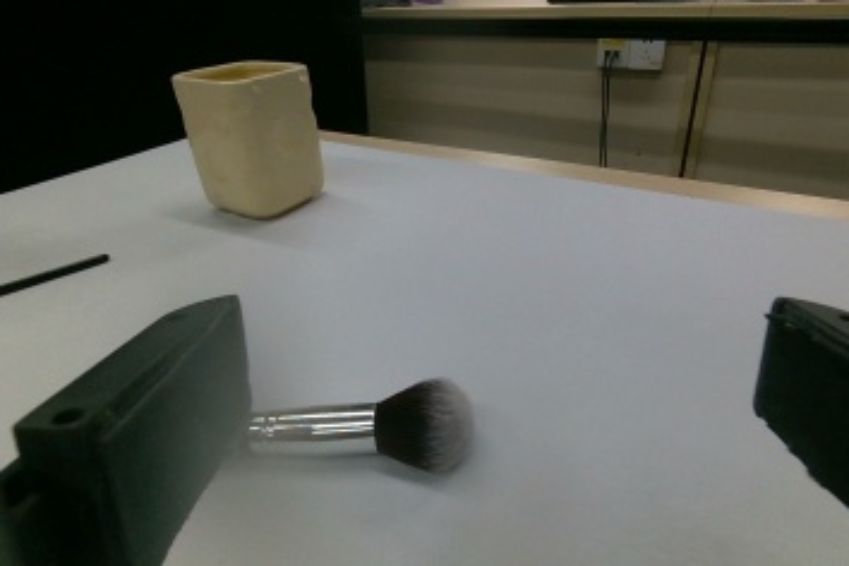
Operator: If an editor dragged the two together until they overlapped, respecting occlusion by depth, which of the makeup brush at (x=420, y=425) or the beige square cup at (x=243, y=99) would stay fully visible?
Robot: the makeup brush
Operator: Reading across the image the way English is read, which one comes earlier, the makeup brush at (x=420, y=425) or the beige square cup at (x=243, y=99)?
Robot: the beige square cup
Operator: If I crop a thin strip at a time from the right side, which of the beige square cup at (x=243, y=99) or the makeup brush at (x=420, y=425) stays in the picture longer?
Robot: the beige square cup
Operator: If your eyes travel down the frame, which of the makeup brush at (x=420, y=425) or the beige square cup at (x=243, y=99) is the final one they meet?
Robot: the makeup brush
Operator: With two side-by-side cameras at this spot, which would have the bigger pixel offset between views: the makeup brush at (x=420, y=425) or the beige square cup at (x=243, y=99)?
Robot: the makeup brush
